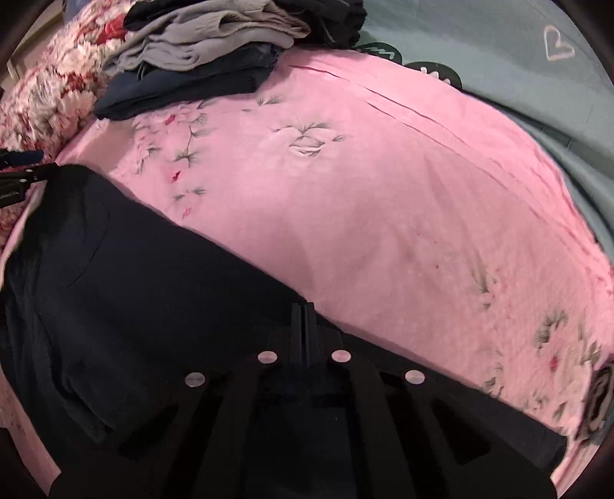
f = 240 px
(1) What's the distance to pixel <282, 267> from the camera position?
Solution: Around 15.8 cm
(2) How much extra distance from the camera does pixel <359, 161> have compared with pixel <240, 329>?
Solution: Around 6.4 cm
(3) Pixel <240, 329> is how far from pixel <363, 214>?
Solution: Around 11.6 cm
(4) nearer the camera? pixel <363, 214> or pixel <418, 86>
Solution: Pixel <363, 214>
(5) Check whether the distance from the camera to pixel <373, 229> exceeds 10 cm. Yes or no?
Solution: Yes
